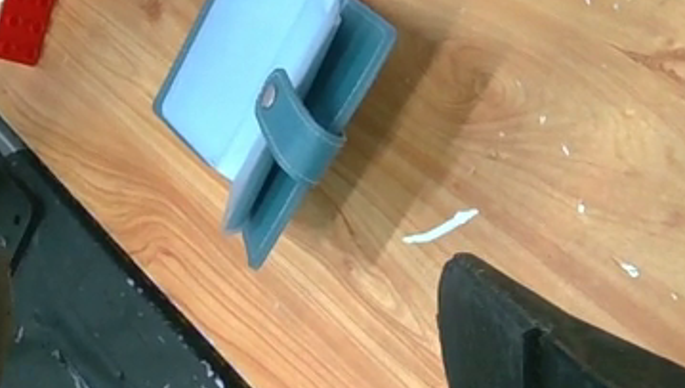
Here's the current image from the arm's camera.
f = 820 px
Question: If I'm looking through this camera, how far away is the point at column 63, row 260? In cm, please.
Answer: 45.2 centimetres.

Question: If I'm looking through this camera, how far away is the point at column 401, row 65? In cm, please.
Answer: 34.2 centimetres.

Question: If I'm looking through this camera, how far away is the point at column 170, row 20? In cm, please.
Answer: 42.3 centimetres.

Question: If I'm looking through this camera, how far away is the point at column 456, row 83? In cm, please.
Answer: 32.7 centimetres.

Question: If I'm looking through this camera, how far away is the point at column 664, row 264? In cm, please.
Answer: 28.0 centimetres.

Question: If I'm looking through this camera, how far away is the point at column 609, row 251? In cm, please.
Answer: 29.0 centimetres.

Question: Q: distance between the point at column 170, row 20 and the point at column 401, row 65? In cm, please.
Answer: 14.6 centimetres.

